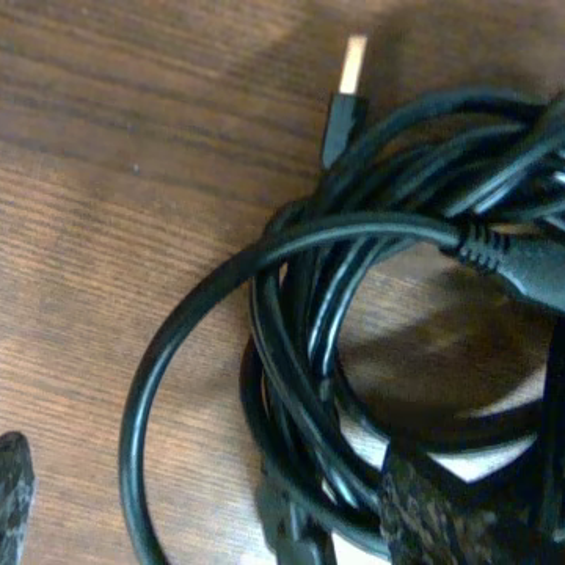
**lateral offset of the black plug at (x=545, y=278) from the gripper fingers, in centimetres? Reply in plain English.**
Taken left-right from the claw, the black plug at (x=545, y=278) is located 7.5 cm right.

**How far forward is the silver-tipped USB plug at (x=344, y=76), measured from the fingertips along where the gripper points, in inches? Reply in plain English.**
Along where the gripper points, the separation between its tips and the silver-tipped USB plug at (x=344, y=76) is 3.0 in.

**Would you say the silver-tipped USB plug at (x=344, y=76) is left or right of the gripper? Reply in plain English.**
To grasp the silver-tipped USB plug at (x=344, y=76), the jaws have to slide right.

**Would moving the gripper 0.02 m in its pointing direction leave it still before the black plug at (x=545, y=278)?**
Yes

